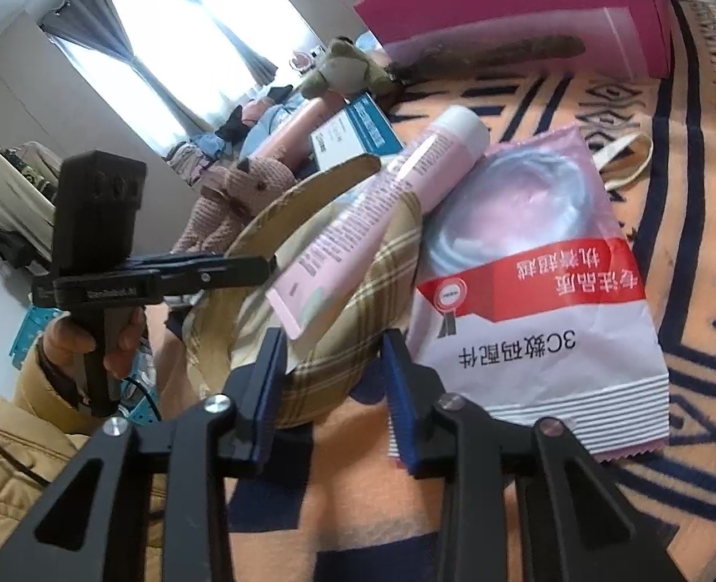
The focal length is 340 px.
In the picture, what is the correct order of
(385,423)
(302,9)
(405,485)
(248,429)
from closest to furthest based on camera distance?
(248,429), (405,485), (385,423), (302,9)

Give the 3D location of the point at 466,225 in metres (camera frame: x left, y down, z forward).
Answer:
(-0.052, -0.030, 0.154)

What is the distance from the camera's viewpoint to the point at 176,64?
5.768 feet

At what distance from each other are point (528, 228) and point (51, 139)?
2384 mm

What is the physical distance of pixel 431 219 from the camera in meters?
0.172

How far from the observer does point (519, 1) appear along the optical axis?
0.506ft

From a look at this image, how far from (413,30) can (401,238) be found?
246 millimetres

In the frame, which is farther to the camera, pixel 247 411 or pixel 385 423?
pixel 385 423

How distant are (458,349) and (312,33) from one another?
270.2cm

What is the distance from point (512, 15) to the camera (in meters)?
0.170

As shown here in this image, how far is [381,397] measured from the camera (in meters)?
0.141

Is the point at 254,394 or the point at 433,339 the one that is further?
the point at 433,339

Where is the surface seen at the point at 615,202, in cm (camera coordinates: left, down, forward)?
(-12.0, -3.6, 12.1)

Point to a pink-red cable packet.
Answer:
(528, 282)

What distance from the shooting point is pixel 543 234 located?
0.398 ft

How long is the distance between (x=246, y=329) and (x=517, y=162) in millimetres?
184

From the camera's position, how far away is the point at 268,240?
0.692 ft

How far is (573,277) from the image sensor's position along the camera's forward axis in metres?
0.100
